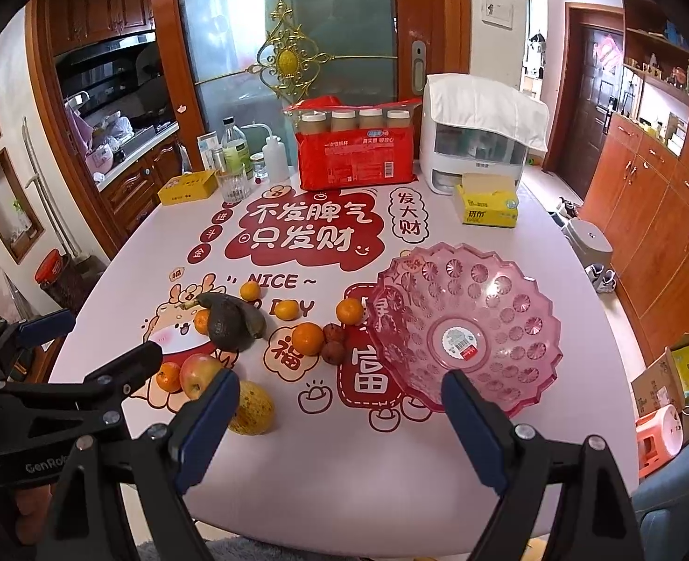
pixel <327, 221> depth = 59 cm.
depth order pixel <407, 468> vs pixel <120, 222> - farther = Pixel <120, 222>.
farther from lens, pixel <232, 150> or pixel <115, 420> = Pixel <232, 150>.
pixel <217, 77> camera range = 63 cm.
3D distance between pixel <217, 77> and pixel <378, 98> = 48 cm.
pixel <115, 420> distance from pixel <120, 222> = 167 cm.
